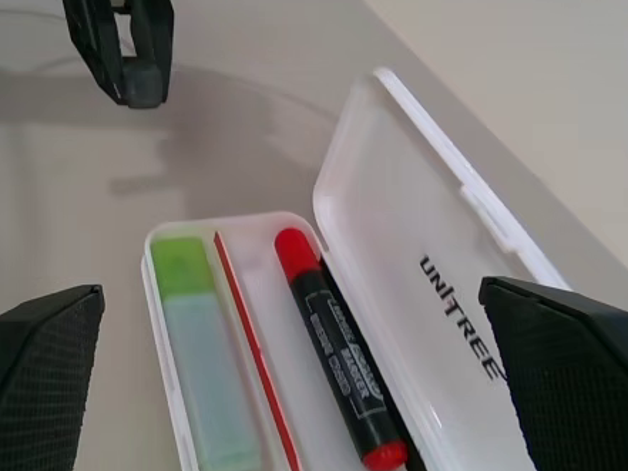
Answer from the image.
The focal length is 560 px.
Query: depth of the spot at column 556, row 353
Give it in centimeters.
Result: approx. 8.3 centimeters
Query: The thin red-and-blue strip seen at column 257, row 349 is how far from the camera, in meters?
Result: approx. 0.240 meters
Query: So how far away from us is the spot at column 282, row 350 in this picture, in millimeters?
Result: approx. 256 millimeters
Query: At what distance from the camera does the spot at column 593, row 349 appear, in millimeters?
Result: approx. 76 millimeters
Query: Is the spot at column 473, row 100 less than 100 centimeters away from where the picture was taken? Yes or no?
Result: yes
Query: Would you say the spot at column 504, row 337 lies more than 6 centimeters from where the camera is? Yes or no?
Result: yes
